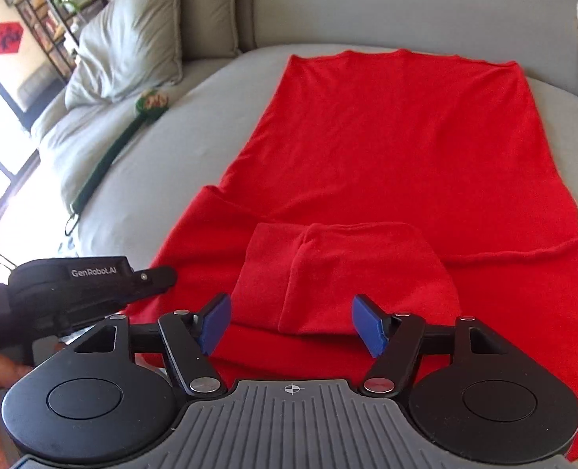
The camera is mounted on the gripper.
the red hooded garment @ (388, 150) depth from viewpoint - 11.4 inches.
distance from camera to point (123, 198) - 14.3 inches.
point (208, 1)/point (431, 241) farther from lens - Point (208, 1).
farther one between point (190, 214) and point (174, 324) - Point (190, 214).
farther of point (491, 200) and point (500, 82) - Point (500, 82).
point (431, 241) distance from the red hooded garment @ (388, 150) - 4.7 inches.
